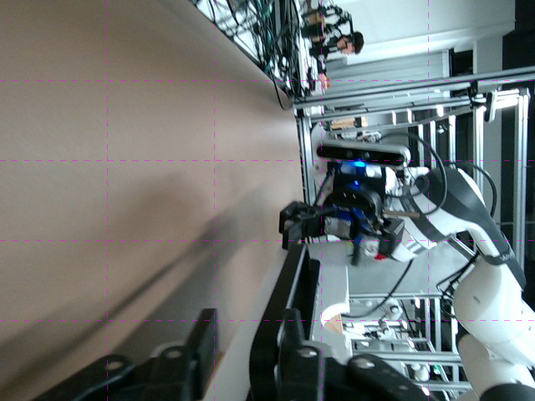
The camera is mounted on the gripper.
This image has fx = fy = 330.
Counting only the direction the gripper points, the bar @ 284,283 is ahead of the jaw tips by 1.0 in.
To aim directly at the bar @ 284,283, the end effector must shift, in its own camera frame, up.
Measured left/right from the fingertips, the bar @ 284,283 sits 0.7 in to the right.
